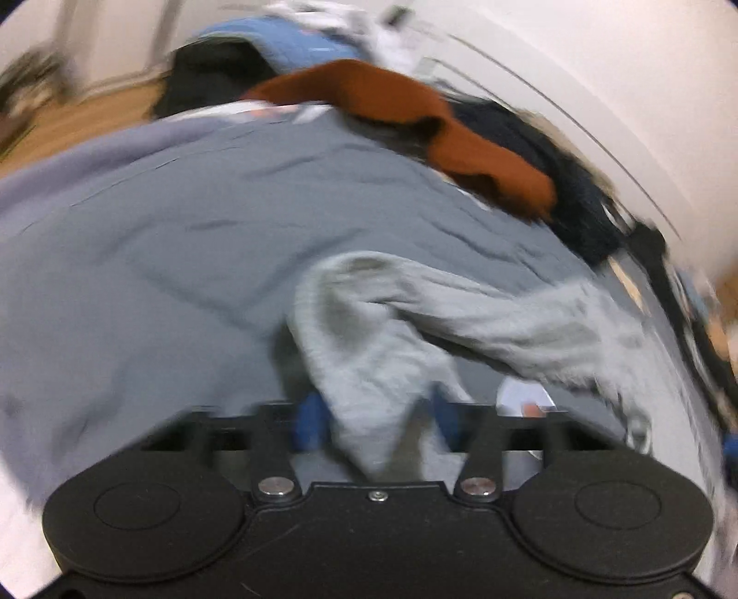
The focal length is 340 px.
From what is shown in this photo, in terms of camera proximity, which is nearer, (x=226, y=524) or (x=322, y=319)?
(x=226, y=524)

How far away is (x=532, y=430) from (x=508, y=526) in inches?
1.43

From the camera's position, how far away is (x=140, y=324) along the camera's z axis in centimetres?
14.1

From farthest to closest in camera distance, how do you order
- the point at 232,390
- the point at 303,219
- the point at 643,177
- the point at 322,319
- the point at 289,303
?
the point at 643,177 → the point at 303,219 → the point at 289,303 → the point at 322,319 → the point at 232,390

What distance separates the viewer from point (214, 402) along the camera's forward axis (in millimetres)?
139

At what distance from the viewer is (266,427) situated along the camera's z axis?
0.275 ft

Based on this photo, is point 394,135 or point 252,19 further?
point 252,19

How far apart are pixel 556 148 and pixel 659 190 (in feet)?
4.498

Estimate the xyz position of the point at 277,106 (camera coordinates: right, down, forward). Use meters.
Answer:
(-0.137, -0.266, 0.398)

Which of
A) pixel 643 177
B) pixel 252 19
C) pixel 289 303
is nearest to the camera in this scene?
pixel 289 303

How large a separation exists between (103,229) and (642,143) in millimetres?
2086

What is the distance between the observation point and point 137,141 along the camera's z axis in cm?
21.8

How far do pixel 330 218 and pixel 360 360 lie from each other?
14.6 cm

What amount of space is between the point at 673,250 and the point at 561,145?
111.8cm

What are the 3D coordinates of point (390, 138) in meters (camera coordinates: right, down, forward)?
(0.017, -0.228, 0.442)

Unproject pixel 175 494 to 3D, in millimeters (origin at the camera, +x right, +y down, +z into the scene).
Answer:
(-40, 38, 52)

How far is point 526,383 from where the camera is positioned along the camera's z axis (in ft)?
0.842

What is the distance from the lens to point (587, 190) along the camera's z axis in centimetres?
58.7

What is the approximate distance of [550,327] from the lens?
0.291m

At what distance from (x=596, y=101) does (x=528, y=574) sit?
1.940m

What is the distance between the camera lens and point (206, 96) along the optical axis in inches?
22.79

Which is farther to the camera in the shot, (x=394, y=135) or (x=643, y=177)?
(x=643, y=177)

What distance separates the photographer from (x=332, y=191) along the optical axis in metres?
0.301
